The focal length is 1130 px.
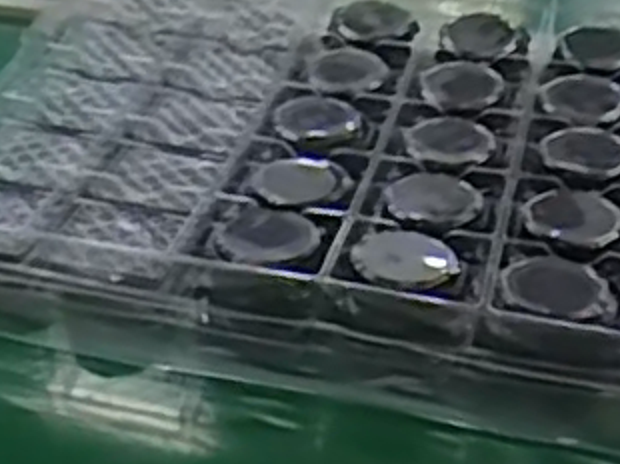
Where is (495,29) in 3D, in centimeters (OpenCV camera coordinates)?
(10.8, -11.8, 67.7)

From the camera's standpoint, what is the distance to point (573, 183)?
0.566 metres

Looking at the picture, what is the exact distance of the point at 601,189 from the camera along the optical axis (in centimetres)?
55.5

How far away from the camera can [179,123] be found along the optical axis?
636 millimetres

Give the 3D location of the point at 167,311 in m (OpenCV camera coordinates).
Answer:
(-0.067, 0.037, 0.530)

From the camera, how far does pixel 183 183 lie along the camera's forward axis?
586 mm

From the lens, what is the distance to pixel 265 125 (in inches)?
24.52

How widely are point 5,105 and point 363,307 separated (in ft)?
0.849

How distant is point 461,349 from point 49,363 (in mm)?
211

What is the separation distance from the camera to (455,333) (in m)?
0.498

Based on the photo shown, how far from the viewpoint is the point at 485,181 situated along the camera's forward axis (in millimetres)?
568

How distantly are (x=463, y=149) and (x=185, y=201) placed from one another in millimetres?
147

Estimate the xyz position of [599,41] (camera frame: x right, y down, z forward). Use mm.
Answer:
(168, -110, 671)

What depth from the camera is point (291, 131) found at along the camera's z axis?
24.36 inches

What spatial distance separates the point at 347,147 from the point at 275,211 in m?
0.076

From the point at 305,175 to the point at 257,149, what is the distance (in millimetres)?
49

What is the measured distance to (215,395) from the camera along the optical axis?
0.560 m

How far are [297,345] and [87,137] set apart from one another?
0.614 ft
